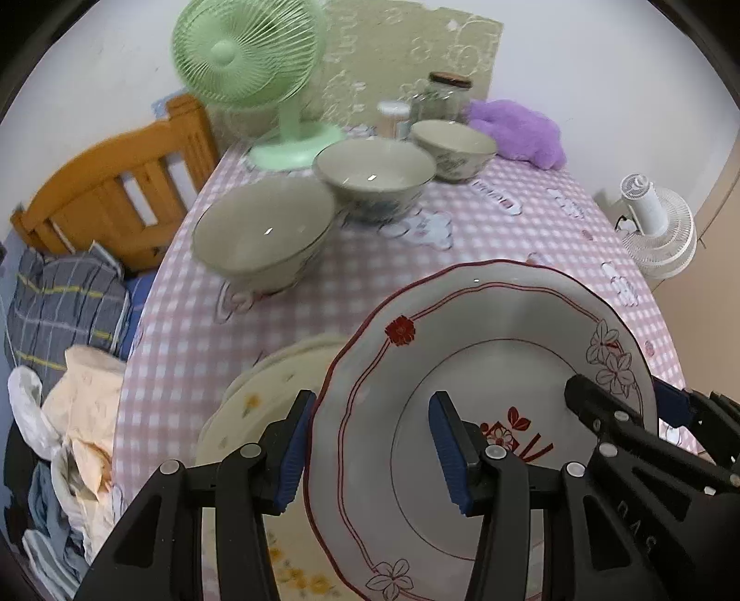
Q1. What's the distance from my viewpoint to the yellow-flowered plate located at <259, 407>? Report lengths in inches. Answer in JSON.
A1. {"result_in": 6}

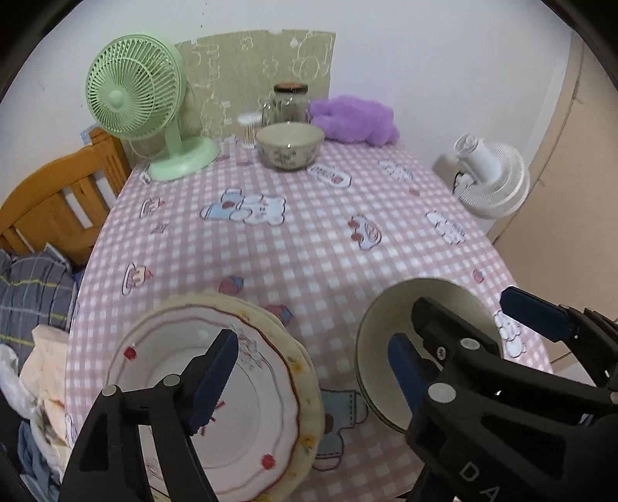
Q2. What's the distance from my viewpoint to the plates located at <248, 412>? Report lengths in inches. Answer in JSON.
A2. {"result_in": 7}

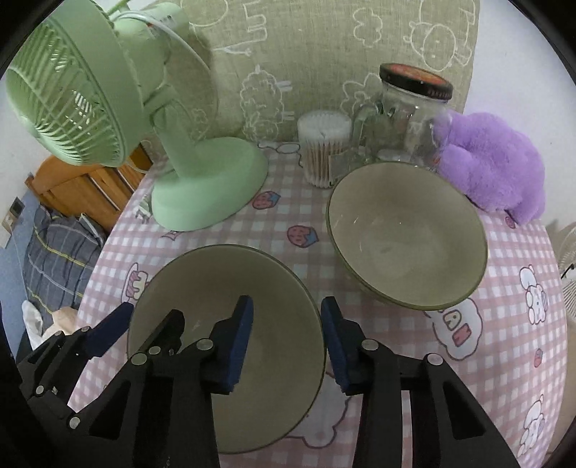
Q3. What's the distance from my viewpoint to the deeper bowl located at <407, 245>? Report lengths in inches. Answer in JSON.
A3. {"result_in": 7}

